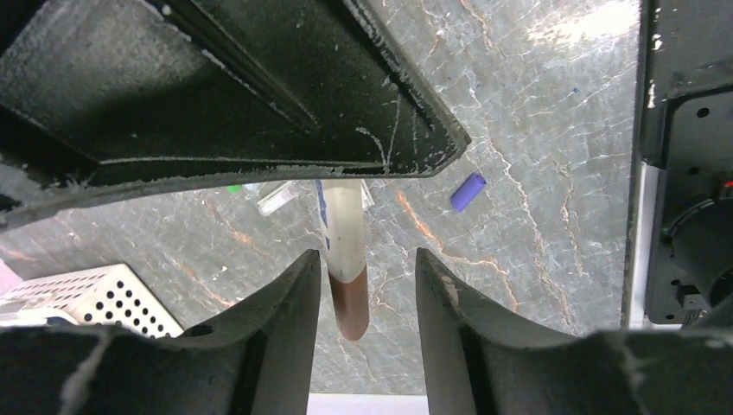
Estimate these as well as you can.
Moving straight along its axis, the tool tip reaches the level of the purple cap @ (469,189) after 11.0 centimetres.
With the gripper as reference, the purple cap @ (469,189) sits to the right.
